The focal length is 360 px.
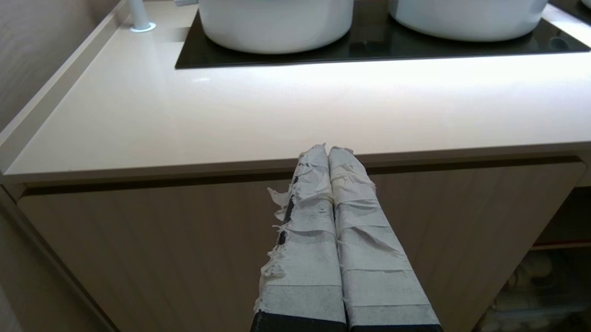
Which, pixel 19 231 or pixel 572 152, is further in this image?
pixel 19 231

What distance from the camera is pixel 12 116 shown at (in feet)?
1.93

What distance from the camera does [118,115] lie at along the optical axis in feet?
1.89

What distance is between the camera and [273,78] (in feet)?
2.16

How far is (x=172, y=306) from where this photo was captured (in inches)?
28.43

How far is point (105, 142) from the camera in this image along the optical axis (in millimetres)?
523

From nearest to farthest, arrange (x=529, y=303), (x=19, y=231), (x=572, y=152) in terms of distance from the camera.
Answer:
1. (x=572, y=152)
2. (x=19, y=231)
3. (x=529, y=303)

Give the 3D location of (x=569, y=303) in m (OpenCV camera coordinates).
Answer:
(0.800, 0.401, 1.018)

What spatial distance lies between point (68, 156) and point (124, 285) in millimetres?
286

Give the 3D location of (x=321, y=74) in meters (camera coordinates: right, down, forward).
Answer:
(0.048, -0.167, 0.667)

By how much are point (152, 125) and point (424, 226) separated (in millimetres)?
466

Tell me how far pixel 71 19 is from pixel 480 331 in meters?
1.37

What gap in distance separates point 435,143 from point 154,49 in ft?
1.96

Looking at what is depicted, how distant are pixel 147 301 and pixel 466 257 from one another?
0.63 m

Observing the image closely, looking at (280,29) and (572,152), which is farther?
(280,29)

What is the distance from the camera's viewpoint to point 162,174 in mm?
486

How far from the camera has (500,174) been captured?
1.738ft

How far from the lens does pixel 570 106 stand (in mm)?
573

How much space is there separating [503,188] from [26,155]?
0.70m

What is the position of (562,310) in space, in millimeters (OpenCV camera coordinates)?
(769, 415, 1004)

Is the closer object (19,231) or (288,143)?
(288,143)

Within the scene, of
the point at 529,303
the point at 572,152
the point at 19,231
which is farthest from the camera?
the point at 529,303

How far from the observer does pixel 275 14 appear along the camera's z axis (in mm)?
657
